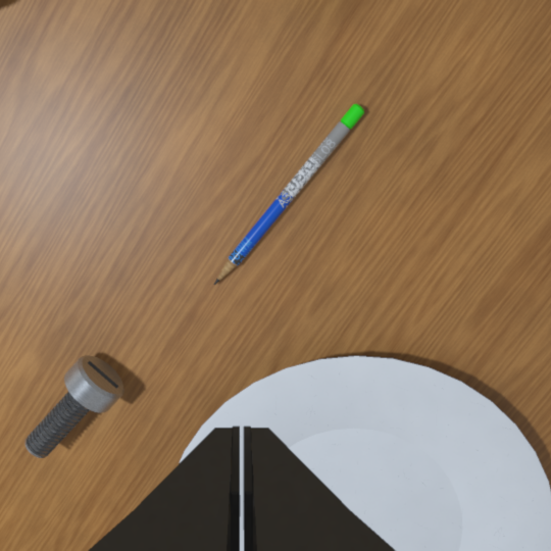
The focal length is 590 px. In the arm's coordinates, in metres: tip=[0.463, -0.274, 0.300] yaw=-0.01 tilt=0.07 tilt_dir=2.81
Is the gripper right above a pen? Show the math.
Pen: pixel (292, 189)
Where the gripper would land: (267, 267)
Error right in the picture: about 0.013 m
Error up in the picture: about 0.042 m
Picture right, in the arm's axes = (cos(yaw), sin(yaw)) = (cos(-0.01), sin(-0.01)) = (1.000, -0.010)
Picture up, in the arm's axes = (-sin(yaw), cos(yaw)) = (0.010, 1.000)
Move = error right * picture right + error up * picture up = 0.013 * (1.000, -0.010) + 0.042 * (0.010, 1.000) = (0.013, 0.042) m
Goal = tip + move = (0.463, -0.274) + (0.013, 0.042) = (0.476, -0.232) m
Distance to move = sqrt(0.013^2 + 0.042^2) = 0.044 m
Lined up (within 0.02 m)? 0.044 >= 0.02, so no
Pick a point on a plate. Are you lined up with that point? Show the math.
Plate: pixel (403, 453)
Where the gripper would land: (267, 267)
Error right in the picture: about 0.075 m
Error up in the picture: about -0.102 m
Picture right, in the arm's axes = (cos(yaw), sin(yaw)) = (cos(-0.01), sin(-0.01)) = (1.000, -0.010)
Picture up, in the arm's axes = (-sin(yaw), cos(yaw)) = (0.010, 1.000)
Move = error right * picture right + error up * picture up = 0.075 * (1.000, -0.010) + (-0.102) * (0.010, 1.000) = (0.074, -0.103) m
Goal = tip + move = (0.463, -0.274) + (0.074, -0.103) = (0.537, -0.377) m
Distance to move = sqrt(0.074^2 + (-0.103)^2) = 0.127 m
Lined up (within 0.02 m)? 0.127 >= 0.02, so no
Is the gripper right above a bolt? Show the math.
Bolt: pixel (83, 395)
Where the gripper would land: (267, 267)
Error right in the picture: about -0.093 m
Error up in the picture: about -0.061 m
Picture right, in the arm's axes = (cos(yaw), sin(yaw)) = (cos(-0.01), sin(-0.01)) = (1.000, -0.010)
Picture up, in the arm's axes = (-sin(yaw), cos(yaw)) = (0.010, 1.000)
Move = error right * picture right + error up * picture up = -0.093 * (1.000, -0.010) + (-0.061) * (0.010, 1.000) = (-0.094, -0.060) m
Goal = tip + move = (0.463, -0.274) + (-0.094, -0.060) = (0.369, -0.334) m
Distance to move = sqrt((-0.094)^2 + (-0.060)^2) = 0.112 m
Lined up (within 0.02 m)? 0.112 >= 0.02, so no
